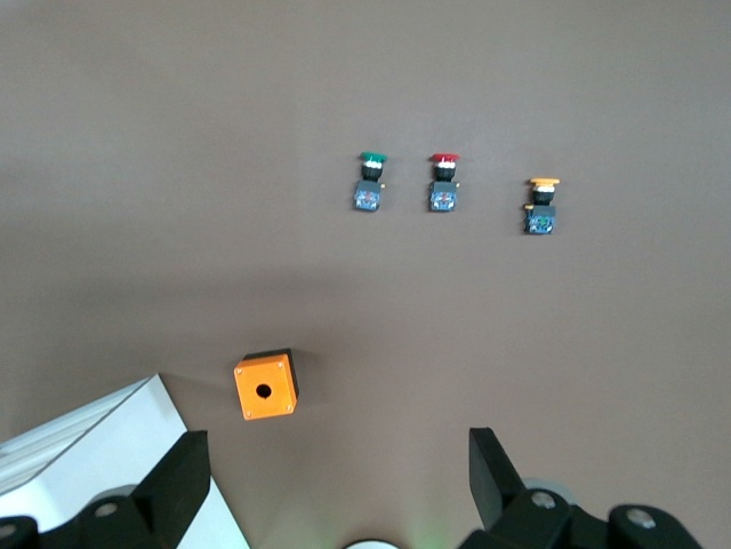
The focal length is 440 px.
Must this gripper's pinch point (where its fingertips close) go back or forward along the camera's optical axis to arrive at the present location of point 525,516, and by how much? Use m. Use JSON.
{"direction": "back", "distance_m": 0.065}

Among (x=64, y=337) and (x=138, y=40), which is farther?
(x=64, y=337)

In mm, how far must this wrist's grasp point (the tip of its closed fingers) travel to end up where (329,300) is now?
501

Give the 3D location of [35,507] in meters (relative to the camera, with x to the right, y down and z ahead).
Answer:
(-0.301, 0.209, 0.398)

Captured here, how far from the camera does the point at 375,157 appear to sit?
61.1 cm

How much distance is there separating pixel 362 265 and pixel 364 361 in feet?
0.485

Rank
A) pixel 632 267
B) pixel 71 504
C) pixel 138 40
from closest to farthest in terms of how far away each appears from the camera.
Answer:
pixel 71 504 < pixel 138 40 < pixel 632 267

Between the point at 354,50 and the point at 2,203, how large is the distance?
0.554 metres

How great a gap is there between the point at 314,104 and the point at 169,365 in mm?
445

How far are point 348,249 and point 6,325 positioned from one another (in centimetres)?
53.3

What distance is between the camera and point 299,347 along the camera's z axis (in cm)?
67.3

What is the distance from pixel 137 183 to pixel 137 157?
0.122ft

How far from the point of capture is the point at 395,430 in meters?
0.694

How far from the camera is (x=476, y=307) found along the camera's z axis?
0.664 meters

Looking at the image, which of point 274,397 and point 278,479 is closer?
point 274,397

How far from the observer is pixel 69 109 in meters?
0.618

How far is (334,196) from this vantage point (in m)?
0.639

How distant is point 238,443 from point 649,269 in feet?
2.244

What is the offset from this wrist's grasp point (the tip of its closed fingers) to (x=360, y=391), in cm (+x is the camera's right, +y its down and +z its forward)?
(-0.1, 11.8, 52.0)

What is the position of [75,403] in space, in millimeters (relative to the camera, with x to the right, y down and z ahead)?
(-456, 198, 682)

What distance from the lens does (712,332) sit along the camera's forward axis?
2.195ft

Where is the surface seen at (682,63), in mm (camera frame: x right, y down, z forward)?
(437, -296, 610)

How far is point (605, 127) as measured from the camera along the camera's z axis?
62.3 centimetres

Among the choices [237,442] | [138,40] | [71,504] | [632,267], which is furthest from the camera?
[237,442]

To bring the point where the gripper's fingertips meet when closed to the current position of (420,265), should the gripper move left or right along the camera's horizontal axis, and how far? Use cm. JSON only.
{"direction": "right", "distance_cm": 8.9}

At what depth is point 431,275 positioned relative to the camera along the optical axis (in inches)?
25.84
